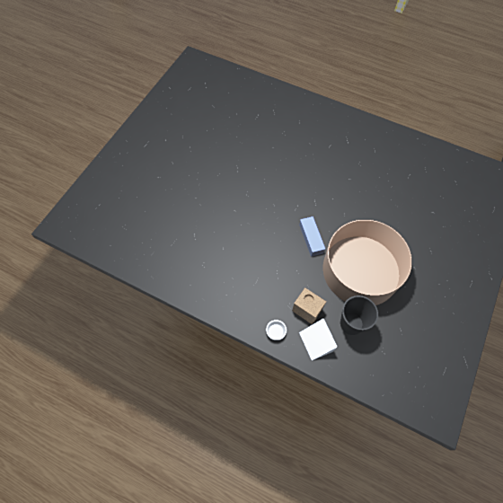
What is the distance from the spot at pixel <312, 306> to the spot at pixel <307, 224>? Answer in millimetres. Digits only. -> 258
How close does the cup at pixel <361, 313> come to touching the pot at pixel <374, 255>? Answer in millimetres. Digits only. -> 8
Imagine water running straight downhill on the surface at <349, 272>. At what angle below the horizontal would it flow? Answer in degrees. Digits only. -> 0
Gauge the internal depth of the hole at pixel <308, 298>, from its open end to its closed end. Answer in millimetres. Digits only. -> 10
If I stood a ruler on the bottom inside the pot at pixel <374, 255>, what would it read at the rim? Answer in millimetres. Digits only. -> 91
